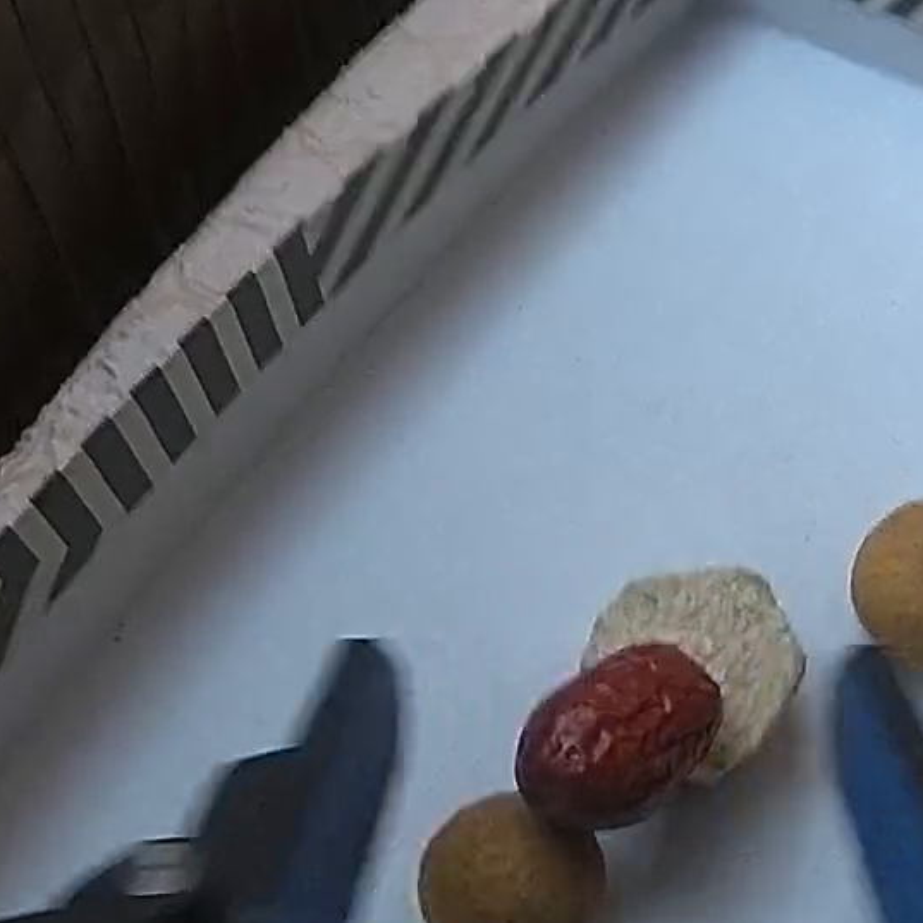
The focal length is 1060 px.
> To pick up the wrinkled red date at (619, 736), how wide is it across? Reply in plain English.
18 mm wide.
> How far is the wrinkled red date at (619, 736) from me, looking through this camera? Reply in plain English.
119 mm, roughly.
